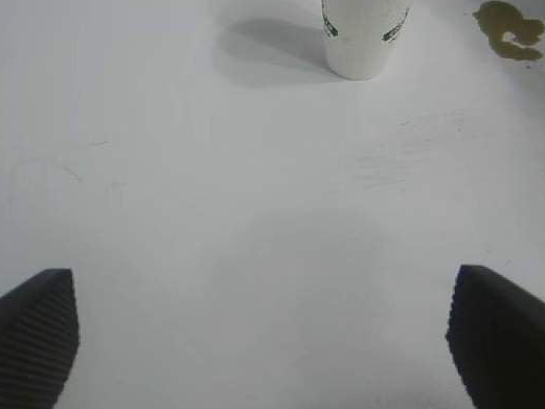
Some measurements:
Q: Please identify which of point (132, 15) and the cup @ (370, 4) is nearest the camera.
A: cup @ (370, 4)
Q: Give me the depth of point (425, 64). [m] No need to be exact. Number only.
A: 0.49
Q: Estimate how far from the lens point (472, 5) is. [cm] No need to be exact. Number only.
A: 52
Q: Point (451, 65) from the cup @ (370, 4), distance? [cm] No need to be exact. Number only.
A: 14
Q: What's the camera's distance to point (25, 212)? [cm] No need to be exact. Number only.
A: 42
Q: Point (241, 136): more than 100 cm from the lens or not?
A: no
